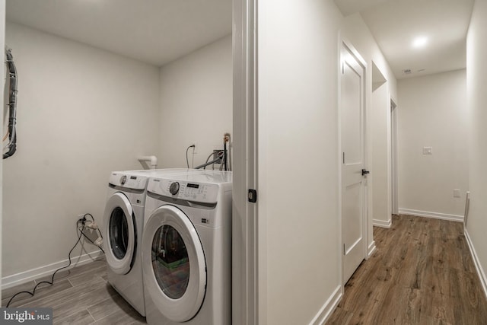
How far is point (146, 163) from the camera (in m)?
2.883
